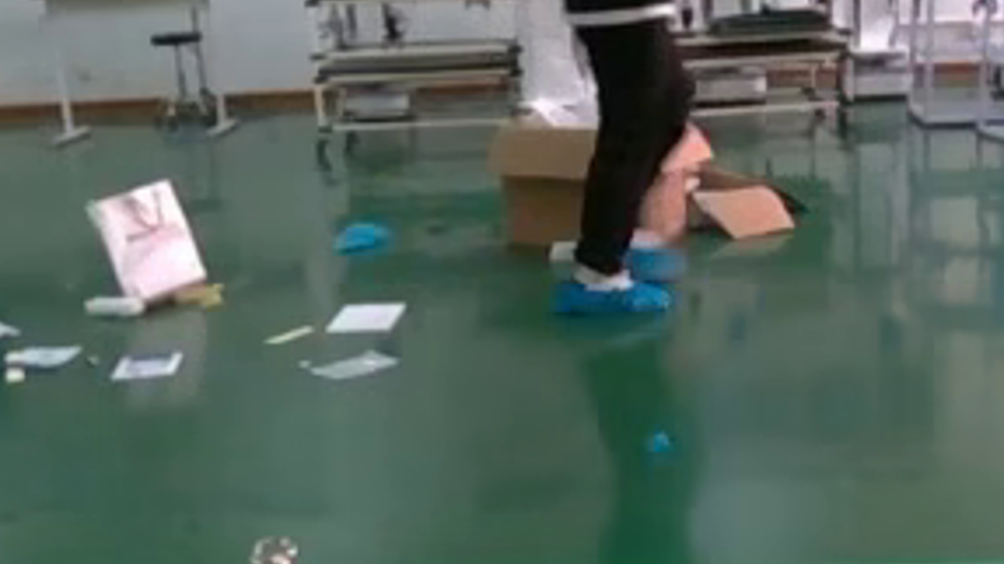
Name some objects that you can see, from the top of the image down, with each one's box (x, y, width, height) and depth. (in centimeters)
brown cardboard box: [490, 123, 220, 126], 442.9 cm
white paper bag: [87, 182, 123, 119], 398.8 cm

